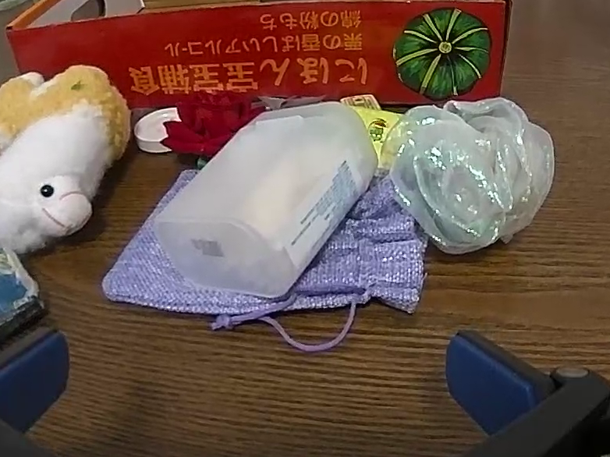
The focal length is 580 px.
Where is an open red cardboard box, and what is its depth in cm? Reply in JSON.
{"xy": [258, 61], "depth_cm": 35.9}
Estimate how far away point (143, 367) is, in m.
0.23
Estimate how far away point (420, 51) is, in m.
0.34
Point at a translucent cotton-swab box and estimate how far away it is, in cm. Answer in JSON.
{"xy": [266, 197], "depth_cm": 23.0}
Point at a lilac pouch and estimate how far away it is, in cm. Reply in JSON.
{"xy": [336, 267], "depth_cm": 23.2}
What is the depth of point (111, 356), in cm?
23.3
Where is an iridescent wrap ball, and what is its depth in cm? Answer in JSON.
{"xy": [473, 174], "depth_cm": 22.1}
